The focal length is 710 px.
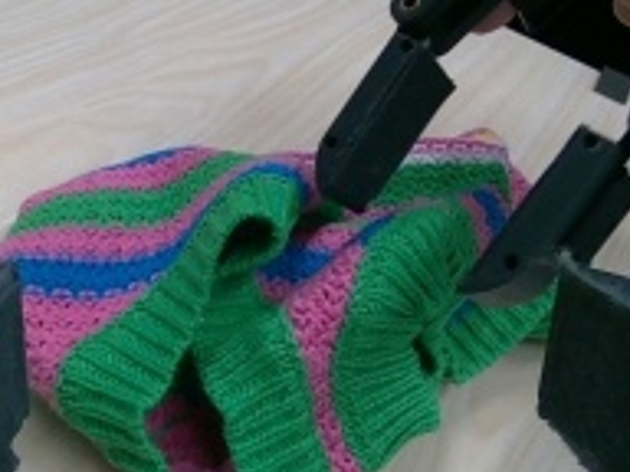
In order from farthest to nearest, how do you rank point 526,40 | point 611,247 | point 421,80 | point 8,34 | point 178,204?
point 526,40 > point 611,247 > point 8,34 > point 178,204 > point 421,80

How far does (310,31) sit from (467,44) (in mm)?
111

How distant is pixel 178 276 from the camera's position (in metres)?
0.156

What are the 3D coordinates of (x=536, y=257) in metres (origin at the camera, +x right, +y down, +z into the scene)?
(0.042, 0.004, 0.144)

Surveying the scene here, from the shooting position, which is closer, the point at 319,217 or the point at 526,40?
the point at 319,217

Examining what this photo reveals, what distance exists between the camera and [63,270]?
0.566 ft

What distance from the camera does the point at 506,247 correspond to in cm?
14.6

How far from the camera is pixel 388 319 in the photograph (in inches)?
6.60

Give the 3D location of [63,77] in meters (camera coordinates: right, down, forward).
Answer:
(-0.108, -0.068, 0.297)

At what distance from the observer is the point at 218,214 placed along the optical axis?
0.515 ft

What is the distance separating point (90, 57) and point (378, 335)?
21.5cm

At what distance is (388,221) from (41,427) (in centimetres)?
10.1

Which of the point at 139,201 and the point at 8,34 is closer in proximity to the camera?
the point at 139,201

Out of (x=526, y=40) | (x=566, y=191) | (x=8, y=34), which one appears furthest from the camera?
(x=526, y=40)

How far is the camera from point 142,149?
276 mm

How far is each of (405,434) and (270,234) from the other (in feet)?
0.195

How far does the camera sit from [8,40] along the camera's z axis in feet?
1.000

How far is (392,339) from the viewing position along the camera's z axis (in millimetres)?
171

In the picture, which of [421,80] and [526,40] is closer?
[421,80]

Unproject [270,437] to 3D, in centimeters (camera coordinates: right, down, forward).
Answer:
(-1.0, 4.5, 15.6)

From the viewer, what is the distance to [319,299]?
6.36 inches

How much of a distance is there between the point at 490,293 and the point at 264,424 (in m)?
0.056
